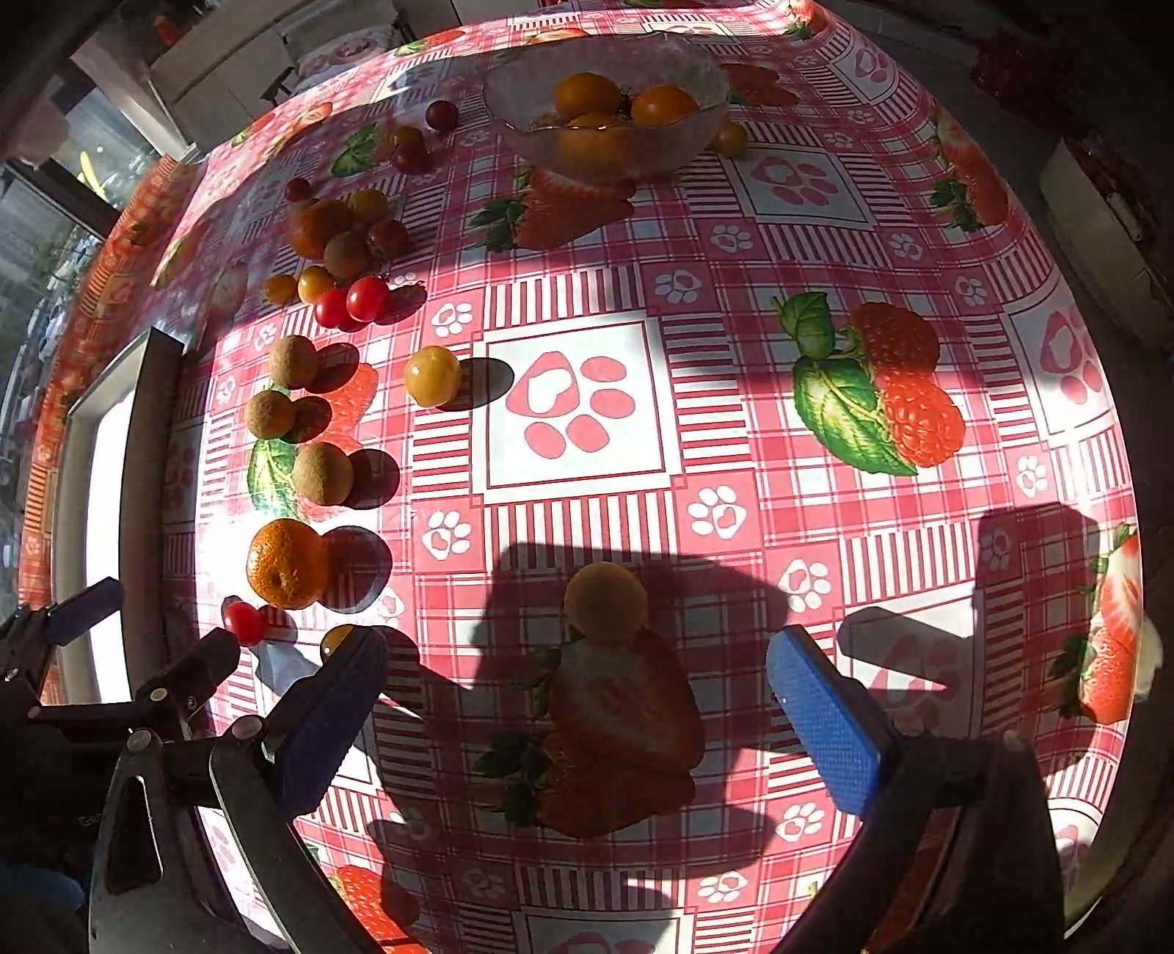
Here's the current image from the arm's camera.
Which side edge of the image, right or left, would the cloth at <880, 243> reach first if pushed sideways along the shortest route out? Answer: Right
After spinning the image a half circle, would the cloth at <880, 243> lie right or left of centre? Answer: Left
